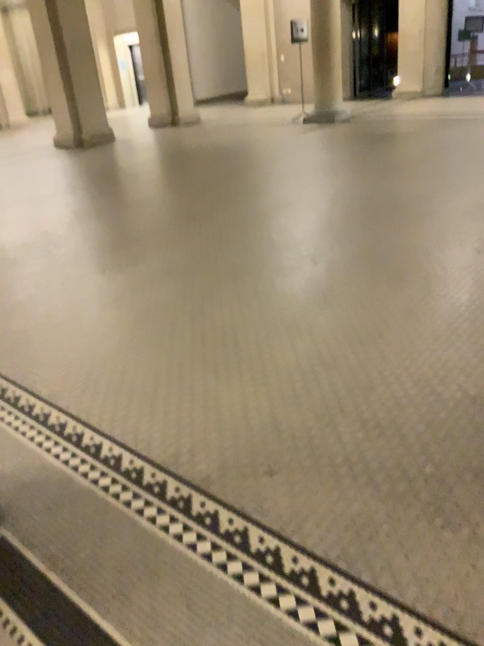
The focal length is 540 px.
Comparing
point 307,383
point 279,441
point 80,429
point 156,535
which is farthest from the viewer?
point 307,383

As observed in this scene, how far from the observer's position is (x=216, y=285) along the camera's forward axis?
3.53 metres

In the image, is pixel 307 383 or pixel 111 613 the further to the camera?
pixel 307 383

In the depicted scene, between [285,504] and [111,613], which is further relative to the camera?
[285,504]

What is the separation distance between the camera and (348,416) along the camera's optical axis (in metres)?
2.15

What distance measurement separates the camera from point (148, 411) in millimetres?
2324

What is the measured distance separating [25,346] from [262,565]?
6.61 ft

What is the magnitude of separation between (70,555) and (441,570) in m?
1.08

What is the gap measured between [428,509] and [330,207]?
3.57 m

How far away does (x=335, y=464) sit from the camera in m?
1.91

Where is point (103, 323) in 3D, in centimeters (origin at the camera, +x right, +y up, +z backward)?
(-81, -4, -318)

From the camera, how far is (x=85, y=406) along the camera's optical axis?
240cm

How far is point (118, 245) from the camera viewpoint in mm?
4535

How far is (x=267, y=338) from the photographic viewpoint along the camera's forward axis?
9.24 feet

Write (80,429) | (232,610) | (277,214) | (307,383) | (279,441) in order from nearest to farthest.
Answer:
(232,610), (279,441), (80,429), (307,383), (277,214)

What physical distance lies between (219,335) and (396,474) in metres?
1.31

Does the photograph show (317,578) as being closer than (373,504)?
Yes

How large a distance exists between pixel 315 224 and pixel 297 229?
7.0 inches

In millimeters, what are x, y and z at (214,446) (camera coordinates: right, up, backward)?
(-102, -499, -2070)

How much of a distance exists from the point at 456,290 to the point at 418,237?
977 mm

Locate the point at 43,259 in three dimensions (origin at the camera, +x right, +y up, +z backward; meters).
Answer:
(-1.61, 0.46, -4.41)

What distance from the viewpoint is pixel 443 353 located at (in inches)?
98.4

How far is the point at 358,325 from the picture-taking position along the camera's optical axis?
2832mm
